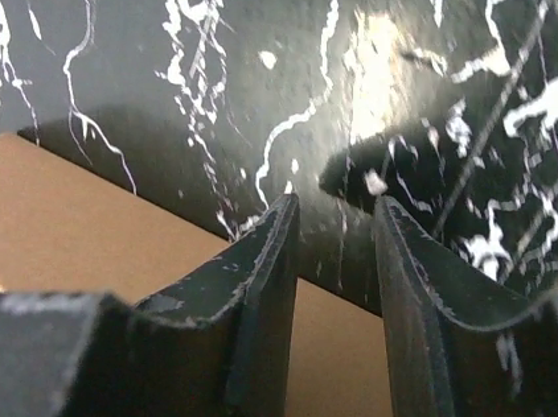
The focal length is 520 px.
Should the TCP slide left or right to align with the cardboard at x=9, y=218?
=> left
